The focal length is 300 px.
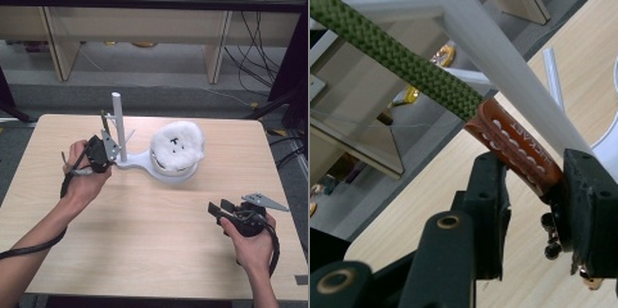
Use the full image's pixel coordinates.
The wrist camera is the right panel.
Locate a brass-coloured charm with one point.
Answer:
[588, 278]

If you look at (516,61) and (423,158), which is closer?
(516,61)

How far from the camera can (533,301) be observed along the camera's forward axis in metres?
0.222

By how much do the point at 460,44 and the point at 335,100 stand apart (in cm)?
143.3

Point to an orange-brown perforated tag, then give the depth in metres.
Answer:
(513, 148), 0.093 metres

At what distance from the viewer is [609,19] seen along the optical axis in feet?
1.075

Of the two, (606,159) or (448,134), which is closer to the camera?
(606,159)

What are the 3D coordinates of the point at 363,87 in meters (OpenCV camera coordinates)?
(-0.455, -0.307, 1.454)

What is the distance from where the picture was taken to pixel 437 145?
5.539 ft

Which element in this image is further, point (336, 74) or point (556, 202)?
point (336, 74)

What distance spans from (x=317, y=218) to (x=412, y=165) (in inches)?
36.90

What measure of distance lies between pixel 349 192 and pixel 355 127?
2.370 feet

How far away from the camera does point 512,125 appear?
3.63 inches

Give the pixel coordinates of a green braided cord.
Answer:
(389, 50)

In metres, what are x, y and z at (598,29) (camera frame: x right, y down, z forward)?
(0.160, -0.149, 0.332)

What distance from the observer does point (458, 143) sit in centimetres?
40.1

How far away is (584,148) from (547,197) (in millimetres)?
101

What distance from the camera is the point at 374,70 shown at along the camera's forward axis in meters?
1.427

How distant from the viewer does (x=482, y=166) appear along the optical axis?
0.094 m

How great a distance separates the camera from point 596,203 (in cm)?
6.9
